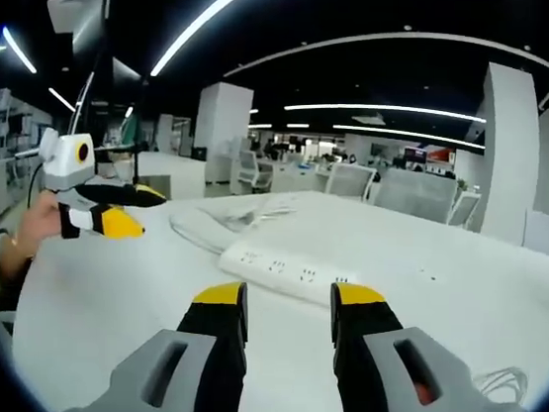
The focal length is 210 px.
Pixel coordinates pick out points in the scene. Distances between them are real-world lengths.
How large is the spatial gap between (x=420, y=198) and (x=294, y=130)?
4.126 metres

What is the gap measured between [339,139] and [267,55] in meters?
2.357

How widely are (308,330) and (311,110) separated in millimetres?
4803

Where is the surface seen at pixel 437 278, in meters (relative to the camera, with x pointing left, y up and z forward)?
(-0.301, -0.143, 0.287)

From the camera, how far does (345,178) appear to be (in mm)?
1757

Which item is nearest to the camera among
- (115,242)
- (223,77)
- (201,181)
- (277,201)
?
(115,242)

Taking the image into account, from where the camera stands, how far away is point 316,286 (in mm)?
255

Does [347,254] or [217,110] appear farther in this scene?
[217,110]

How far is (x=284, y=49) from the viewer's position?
2700 millimetres

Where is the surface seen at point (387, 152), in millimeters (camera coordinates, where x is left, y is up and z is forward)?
(-2493, 1183, 4054)

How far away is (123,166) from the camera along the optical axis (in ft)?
4.944

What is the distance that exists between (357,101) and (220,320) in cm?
485.8

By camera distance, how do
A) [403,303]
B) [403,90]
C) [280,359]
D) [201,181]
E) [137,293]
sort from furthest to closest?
[403,90] > [201,181] > [403,303] > [137,293] > [280,359]

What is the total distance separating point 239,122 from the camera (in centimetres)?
466.7

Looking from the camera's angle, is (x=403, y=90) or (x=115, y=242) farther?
(x=403, y=90)

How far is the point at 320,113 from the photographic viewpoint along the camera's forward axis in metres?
4.277

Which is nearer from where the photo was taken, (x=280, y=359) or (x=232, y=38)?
(x=280, y=359)

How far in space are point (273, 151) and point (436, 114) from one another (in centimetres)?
372.2

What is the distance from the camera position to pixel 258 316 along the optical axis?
0.217 meters

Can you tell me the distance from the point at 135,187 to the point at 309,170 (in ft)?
8.699

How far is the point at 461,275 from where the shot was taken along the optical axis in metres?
0.282

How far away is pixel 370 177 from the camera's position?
1.759 m

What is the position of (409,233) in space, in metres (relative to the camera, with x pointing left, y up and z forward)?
(-0.406, -0.089, 0.539)
